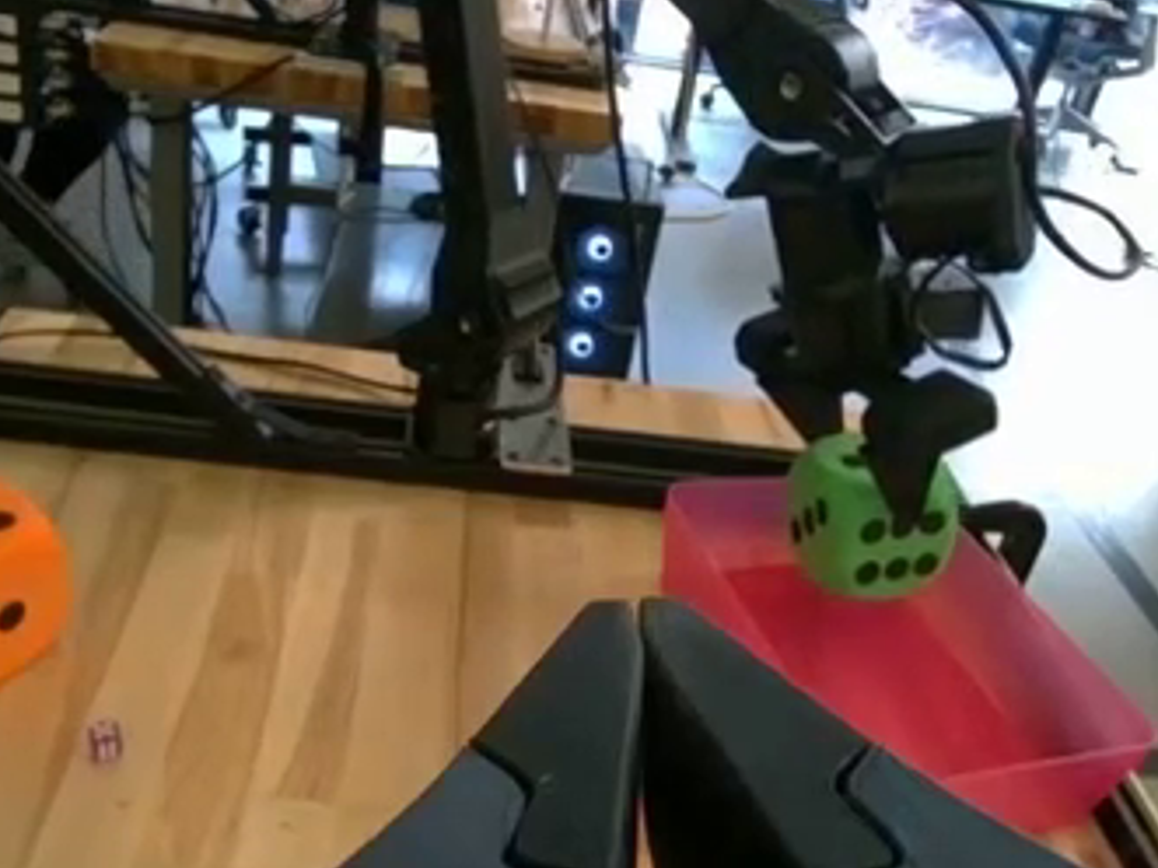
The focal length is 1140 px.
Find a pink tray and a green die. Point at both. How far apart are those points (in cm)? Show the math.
Pink tray: at (949, 670), depth ≈ 70.7 cm
Green die: at (872, 551), depth ≈ 65.9 cm
Gap across the image ≈ 9.9 cm
Depth gap = 70.7 − 65.9 = 4.8 cm
Straight-line distance = √(gap across the image² + depth gap²) = √(9.9² + 4.8²) = 11.0 cm
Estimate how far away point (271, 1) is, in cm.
180.3
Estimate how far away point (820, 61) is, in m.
0.554
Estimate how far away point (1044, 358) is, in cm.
329.4
